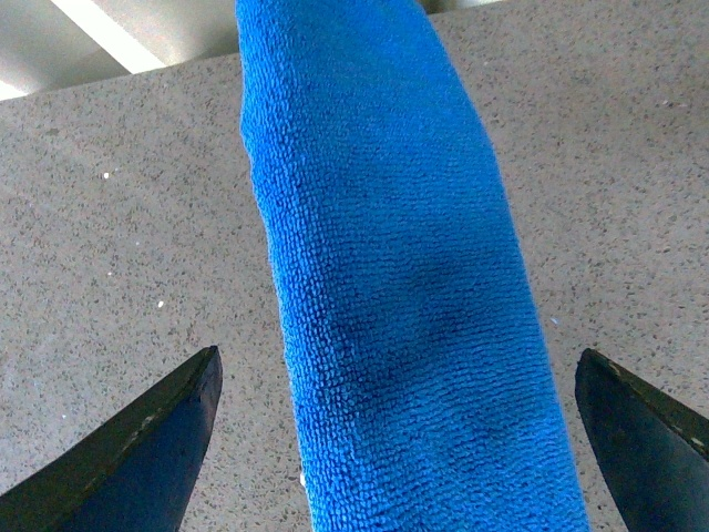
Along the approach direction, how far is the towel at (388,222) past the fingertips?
The towel at (388,222): 56 mm.
